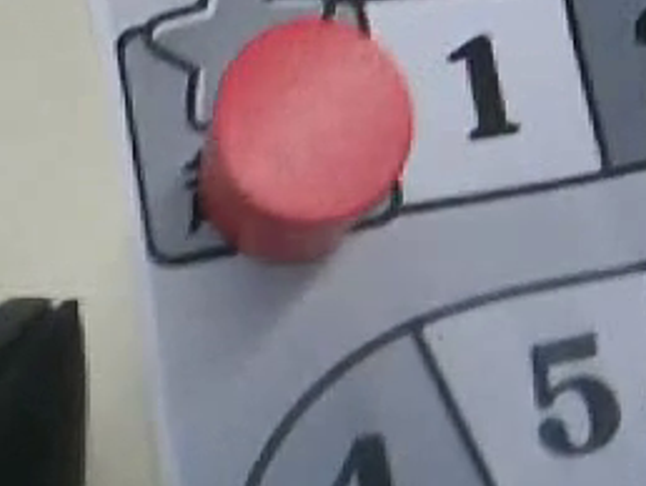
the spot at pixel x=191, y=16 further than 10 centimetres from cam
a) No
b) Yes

b)

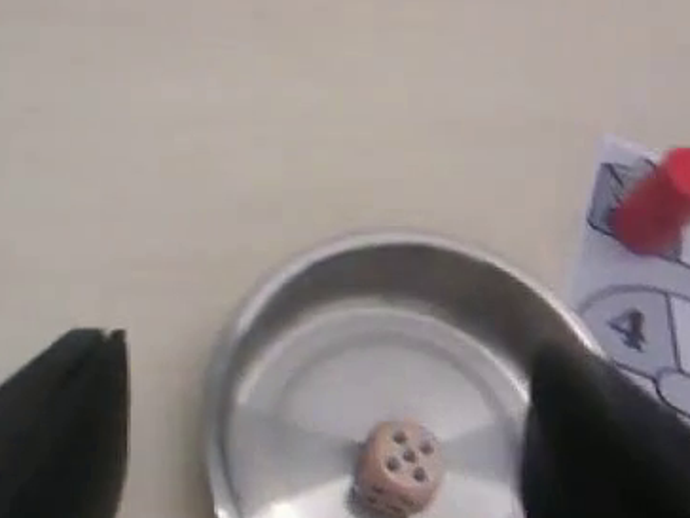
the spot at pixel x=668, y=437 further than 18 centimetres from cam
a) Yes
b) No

b)

